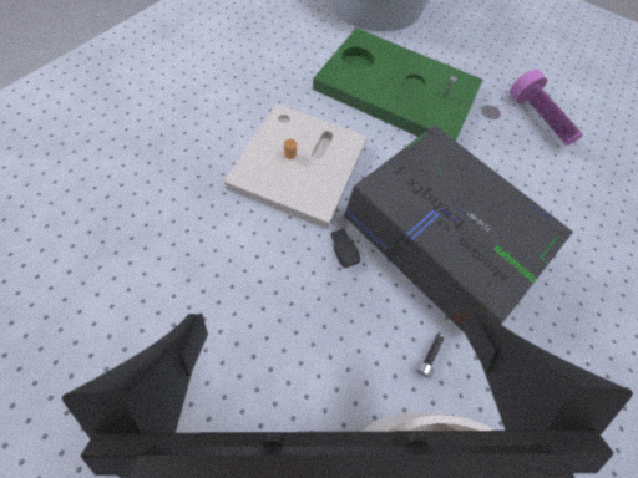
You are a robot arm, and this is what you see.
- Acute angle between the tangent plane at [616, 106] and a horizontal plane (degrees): 0°
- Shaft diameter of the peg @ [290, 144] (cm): 1.1 cm
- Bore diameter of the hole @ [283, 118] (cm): 1.1 cm
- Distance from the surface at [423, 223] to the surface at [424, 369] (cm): 9.5 cm
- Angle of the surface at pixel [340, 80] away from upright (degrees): 90°
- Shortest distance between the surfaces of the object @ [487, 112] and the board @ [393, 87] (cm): 1.3 cm
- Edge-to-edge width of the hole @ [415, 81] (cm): 2.1 cm
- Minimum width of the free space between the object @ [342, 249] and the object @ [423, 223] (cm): 1.0 cm
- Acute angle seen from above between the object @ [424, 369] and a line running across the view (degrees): 56°
